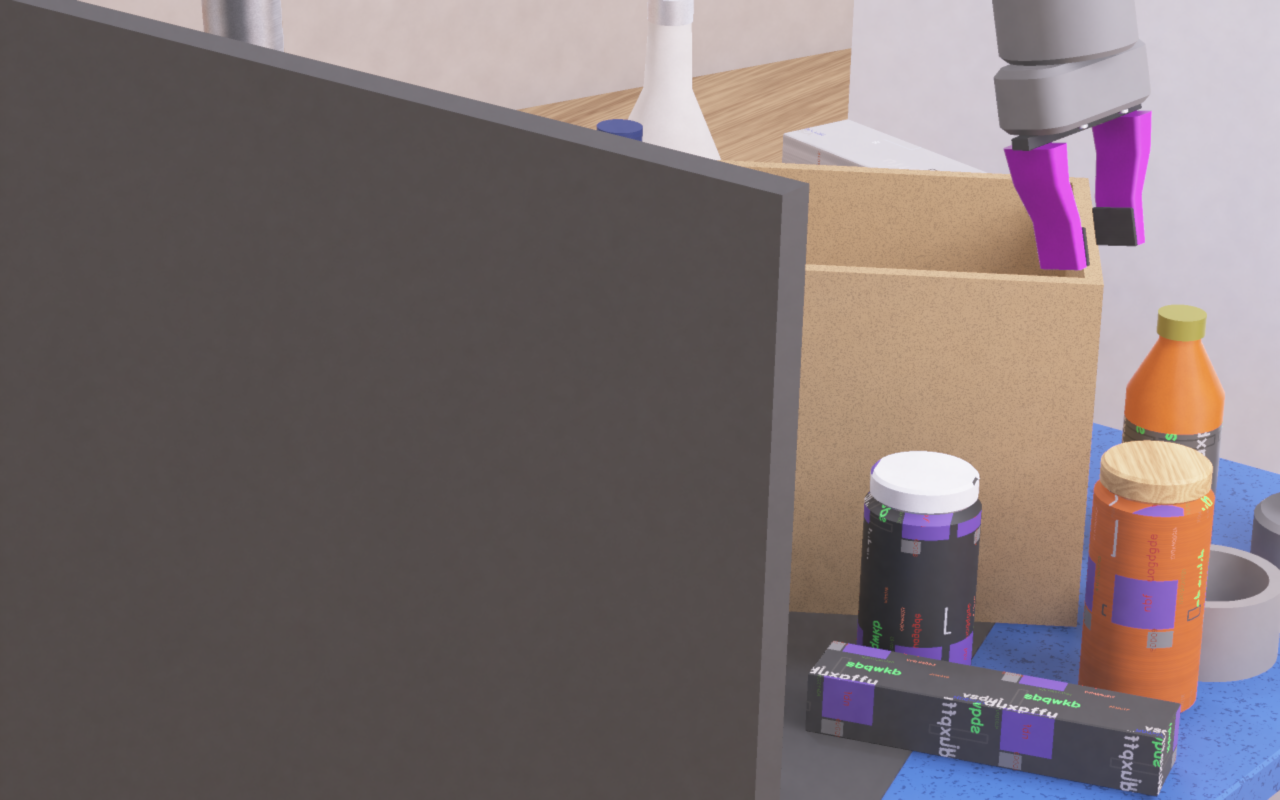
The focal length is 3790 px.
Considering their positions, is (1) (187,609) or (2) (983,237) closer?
(1) (187,609)

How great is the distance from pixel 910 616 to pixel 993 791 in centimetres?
12.4

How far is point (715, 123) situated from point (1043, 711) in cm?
404.3

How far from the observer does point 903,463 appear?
217.6 cm

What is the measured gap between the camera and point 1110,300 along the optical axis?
2702 millimetres

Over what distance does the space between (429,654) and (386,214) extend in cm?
20.9

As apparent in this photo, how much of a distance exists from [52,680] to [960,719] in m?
0.521

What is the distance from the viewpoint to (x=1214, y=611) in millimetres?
2212

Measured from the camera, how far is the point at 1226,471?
253.1cm

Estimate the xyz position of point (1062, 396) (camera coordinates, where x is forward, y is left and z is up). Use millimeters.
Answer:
(2237, -250, 2)

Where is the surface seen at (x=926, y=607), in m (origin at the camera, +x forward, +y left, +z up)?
(2.161, -0.164, -0.118)

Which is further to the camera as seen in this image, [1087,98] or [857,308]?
[857,308]

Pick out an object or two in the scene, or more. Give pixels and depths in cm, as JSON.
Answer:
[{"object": "jar", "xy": [1147, 571], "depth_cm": 213.6}]

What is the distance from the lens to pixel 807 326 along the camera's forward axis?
2.231 metres

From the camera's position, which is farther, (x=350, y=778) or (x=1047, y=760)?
(x=1047, y=760)

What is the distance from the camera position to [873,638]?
2.182 meters

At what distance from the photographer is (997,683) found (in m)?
2.130

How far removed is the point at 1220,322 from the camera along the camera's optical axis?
2653 mm
